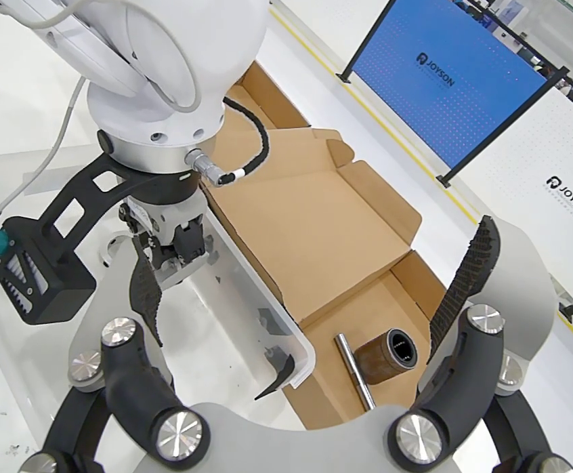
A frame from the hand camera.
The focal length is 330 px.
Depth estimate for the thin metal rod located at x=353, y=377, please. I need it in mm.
approximately 420 millimeters
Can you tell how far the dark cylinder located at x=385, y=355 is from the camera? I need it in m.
approximately 0.393 meters
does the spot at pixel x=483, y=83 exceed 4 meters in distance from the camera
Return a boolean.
false
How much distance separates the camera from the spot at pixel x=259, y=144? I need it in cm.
approximately 51.8 centimeters
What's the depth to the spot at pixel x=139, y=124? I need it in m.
approximately 0.182 meters
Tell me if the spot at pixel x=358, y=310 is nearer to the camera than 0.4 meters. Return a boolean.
false
